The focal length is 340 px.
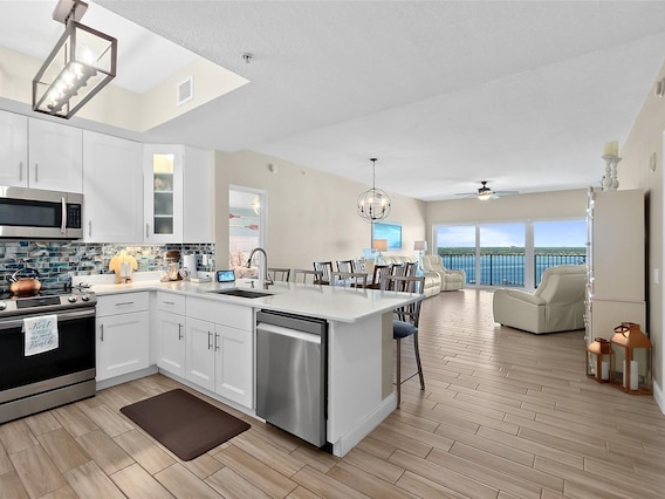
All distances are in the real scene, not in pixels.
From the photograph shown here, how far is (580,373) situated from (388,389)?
2.21m

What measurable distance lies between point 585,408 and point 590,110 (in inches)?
122

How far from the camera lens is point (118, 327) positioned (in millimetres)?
3168

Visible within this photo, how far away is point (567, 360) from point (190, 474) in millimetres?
3932

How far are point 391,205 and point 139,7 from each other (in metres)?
7.73

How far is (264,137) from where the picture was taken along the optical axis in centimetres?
378

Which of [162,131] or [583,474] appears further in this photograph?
[162,131]

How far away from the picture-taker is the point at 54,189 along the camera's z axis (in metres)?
3.16

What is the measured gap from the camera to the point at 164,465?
6.69 ft

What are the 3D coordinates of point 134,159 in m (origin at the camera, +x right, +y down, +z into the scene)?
(-2.16, -0.97, 3.75)

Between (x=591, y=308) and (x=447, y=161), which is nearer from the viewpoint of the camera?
(x=591, y=308)

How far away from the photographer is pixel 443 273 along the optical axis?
9.69 meters

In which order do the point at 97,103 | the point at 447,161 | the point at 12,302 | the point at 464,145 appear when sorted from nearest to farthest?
the point at 12,302
the point at 97,103
the point at 464,145
the point at 447,161

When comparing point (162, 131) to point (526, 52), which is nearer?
point (526, 52)

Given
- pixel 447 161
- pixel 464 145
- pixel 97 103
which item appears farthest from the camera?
pixel 447 161

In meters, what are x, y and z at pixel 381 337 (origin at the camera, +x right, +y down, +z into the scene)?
(0.37, 0.66, 2.52)

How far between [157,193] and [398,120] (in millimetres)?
2930

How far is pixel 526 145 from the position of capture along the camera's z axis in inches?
195

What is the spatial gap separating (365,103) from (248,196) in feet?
11.4

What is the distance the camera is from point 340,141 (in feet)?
16.0

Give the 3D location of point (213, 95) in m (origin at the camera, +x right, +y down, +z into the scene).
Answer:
(-0.97, -1.26, 2.81)

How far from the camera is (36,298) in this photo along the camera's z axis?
2.75 metres

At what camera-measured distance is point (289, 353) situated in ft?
7.29
